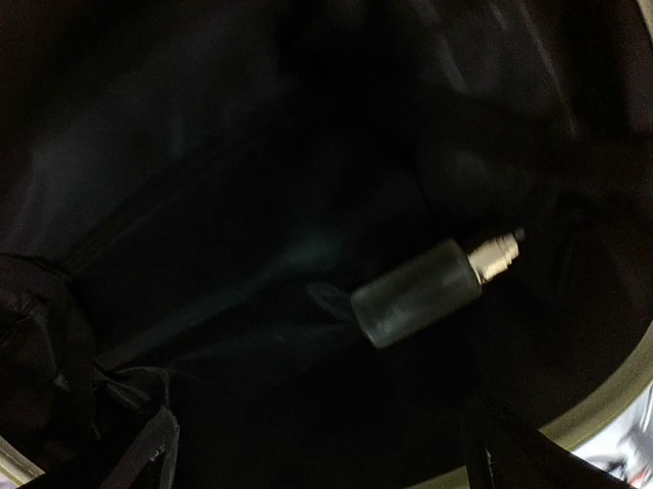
Is the metallic cap at (494, 258) nearer the camera than the surface at (212, 458) is?
yes
Please tell me the depth of the surface at (508, 465) as seen from the camera. (in inches) Answer in a sentence.
The range from the camera to the surface at (508, 465) is 2.7 in.
How much distance separates the camera from the surface at (288, 309) (inches)? Answer in a sentence.
The camera is separated from the surface at (288, 309) by 7.8 in.
Of the two, the surface at (33, 384) and the surface at (590, 229), which is closest to the camera? Answer in a sentence.
From the camera's viewpoint, the closer of the surface at (33, 384) and the surface at (590, 229) is the surface at (590, 229).
